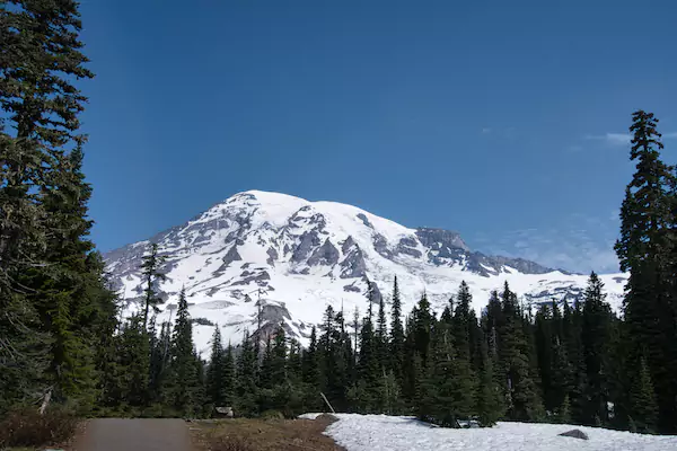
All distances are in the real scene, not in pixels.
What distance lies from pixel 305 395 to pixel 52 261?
27.5m

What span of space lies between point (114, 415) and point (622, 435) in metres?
33.9

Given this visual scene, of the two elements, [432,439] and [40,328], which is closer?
[432,439]

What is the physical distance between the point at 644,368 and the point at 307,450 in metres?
26.1

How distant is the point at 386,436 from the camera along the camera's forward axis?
20.9 meters

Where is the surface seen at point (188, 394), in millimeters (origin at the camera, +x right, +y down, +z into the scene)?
(-15705, 17720, 51375)

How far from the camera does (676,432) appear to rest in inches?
1125

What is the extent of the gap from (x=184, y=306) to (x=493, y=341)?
46.0 meters

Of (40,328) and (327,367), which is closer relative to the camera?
(40,328)

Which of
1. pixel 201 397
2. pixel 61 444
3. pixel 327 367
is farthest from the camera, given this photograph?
pixel 327 367

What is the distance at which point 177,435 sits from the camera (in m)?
17.9

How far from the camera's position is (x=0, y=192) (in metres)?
12.6

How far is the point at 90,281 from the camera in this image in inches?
1030

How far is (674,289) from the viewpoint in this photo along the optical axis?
1177 inches

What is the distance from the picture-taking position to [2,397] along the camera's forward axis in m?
16.6

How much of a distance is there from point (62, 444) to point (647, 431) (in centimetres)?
2631

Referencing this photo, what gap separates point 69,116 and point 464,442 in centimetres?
1864

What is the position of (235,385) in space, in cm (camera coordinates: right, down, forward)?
(-1298, 2008, 6150)

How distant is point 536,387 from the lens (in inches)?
2203

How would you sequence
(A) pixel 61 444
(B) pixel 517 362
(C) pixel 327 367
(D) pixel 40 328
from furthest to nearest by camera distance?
(C) pixel 327 367
(B) pixel 517 362
(D) pixel 40 328
(A) pixel 61 444

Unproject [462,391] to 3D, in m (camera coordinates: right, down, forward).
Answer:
(6.13, 8.25, 24.25)

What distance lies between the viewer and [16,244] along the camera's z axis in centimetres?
1414

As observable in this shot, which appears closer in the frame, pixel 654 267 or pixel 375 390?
pixel 654 267
